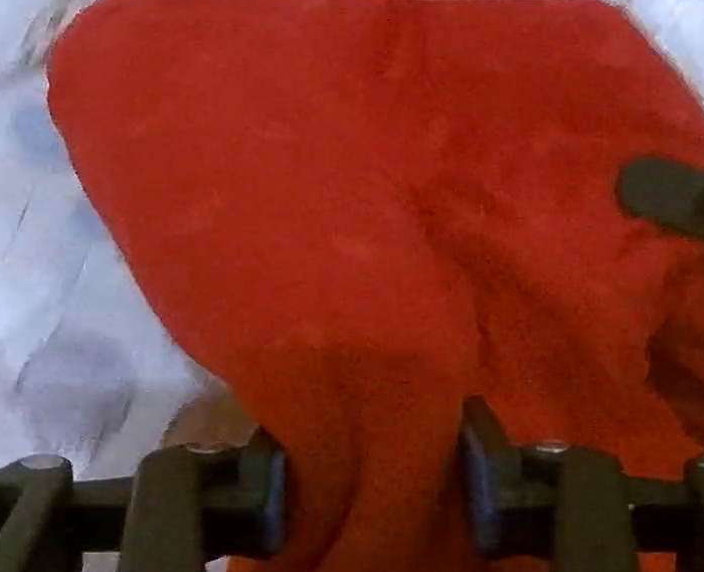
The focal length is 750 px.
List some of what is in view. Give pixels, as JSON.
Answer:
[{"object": "small red fleece-like cloth", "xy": [372, 185]}]

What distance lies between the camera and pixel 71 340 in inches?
11.57

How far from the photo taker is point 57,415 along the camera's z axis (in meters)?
0.271

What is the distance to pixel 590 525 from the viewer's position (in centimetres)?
8.1

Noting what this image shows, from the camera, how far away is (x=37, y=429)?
26.4cm

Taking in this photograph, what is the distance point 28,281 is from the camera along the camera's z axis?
309 mm

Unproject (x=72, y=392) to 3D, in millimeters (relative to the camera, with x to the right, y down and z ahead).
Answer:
(-109, 43, 278)

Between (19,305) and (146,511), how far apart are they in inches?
9.69

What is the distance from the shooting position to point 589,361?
0.173 metres

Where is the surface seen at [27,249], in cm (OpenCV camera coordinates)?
(-14.6, -1.5, 31.7)

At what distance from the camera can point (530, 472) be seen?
4.28 inches

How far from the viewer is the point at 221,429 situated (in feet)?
0.904
